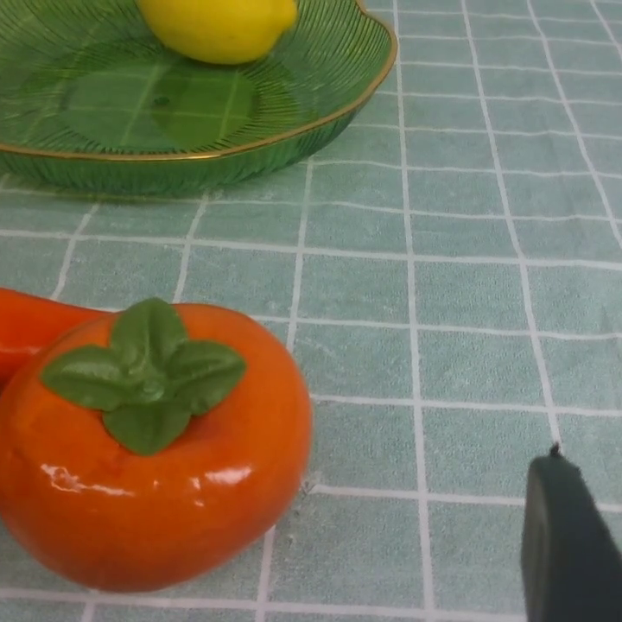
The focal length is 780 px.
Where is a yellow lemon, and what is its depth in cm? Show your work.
Pixel: (218, 31)
Edges: (152, 32), (284, 32)
Size in the image = 284 - 152 = 132 px
True size ≈ 7.5 cm
Depth = focal length × true size / size in the image = 780 × 7.5 / 132 = 44.3 cm
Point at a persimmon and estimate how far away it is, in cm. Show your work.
Pixel: (149, 430)
Edges: (2, 519), (299, 371)
Size in the image = √((299 - 2)² + (519 - 371)²) = 332 px
True size ≈ 8.8 cm
Depth = focal length × true size / size in the image = 780 × 8.8 / 332 = 20.7 cm
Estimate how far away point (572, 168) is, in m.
0.40
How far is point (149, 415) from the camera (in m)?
0.20
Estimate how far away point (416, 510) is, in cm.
25.2
